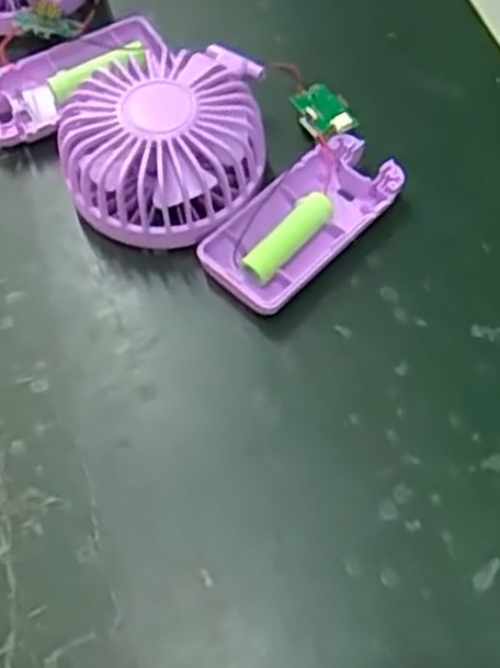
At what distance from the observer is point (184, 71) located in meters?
0.368

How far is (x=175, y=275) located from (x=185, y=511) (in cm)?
10.7

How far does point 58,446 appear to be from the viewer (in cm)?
33.9

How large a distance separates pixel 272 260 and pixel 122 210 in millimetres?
66

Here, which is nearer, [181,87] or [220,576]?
[220,576]

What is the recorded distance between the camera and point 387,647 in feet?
0.987

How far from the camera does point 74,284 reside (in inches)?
14.72

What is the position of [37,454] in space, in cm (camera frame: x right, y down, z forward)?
(-7.9, 4.4, 33.8)

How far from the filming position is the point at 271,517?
0.324 meters

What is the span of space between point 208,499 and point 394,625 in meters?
0.080

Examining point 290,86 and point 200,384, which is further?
point 290,86

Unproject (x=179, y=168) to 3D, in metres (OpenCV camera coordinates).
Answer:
(-0.029, -0.069, 0.359)

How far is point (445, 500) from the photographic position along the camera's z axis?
32.3 cm

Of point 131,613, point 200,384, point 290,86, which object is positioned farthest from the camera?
point 290,86

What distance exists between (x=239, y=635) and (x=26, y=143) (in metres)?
0.240

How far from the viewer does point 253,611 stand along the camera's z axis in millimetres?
310

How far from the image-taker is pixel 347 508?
324 millimetres

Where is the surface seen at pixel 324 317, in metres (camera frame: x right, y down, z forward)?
(0.031, -0.007, 0.362)

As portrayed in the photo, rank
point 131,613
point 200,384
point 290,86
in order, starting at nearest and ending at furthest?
point 131,613 → point 200,384 → point 290,86

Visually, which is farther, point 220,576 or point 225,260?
point 225,260

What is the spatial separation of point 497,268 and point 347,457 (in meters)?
0.112

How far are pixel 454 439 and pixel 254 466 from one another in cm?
7.8

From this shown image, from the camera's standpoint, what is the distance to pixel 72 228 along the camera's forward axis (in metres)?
0.384
